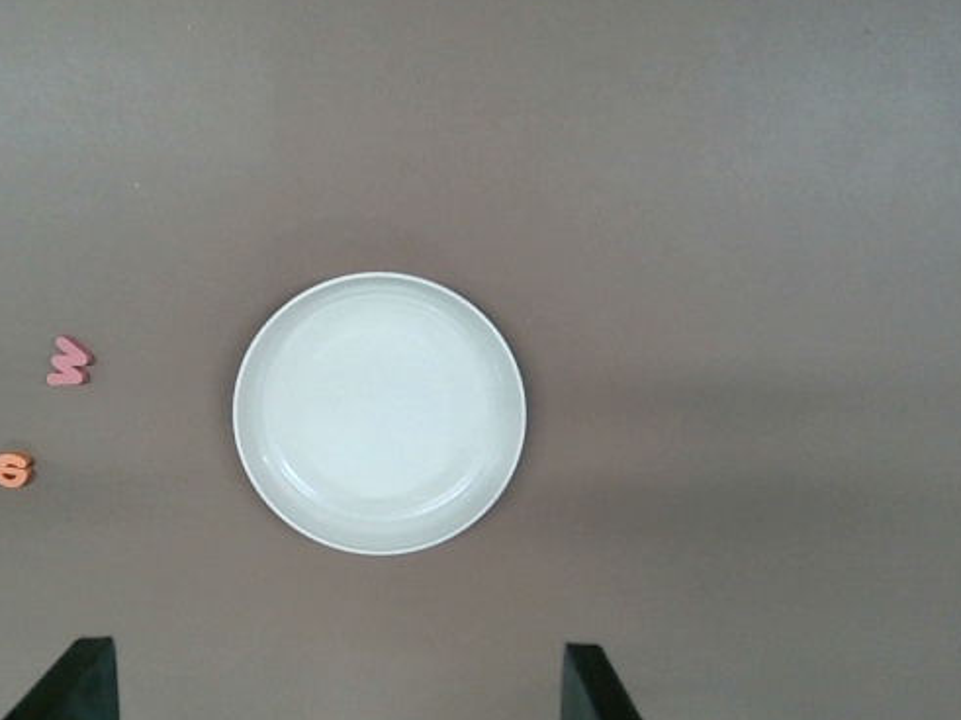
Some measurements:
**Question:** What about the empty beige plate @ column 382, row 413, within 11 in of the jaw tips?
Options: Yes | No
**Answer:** No

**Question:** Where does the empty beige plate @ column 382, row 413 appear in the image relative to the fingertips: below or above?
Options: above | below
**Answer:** above

